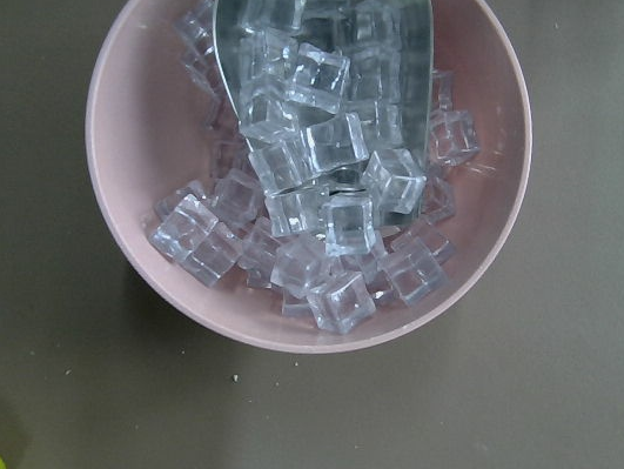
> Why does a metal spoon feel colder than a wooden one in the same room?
Metal conducts heat away from your hand faster than wood does.
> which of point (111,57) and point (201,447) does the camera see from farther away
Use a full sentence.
In terms of distance to the camera, between point (111,57) and point (201,447) the larger belongs to point (201,447).
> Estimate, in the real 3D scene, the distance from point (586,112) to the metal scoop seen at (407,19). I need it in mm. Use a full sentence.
The straight-line distance between point (586,112) and the metal scoop seen at (407,19) is 169 millimetres.
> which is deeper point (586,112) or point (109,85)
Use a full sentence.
Seen from the camera, of point (586,112) and point (109,85) the further one is point (586,112).
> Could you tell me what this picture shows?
A pink bowl holding clear, ice-like cubes sits on a grey-brown surface, with a metal scoop resting in it under more of the cubes.
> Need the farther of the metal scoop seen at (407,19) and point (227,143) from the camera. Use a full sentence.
Between the metal scoop seen at (407,19) and point (227,143), the object deeper in the scene is point (227,143).
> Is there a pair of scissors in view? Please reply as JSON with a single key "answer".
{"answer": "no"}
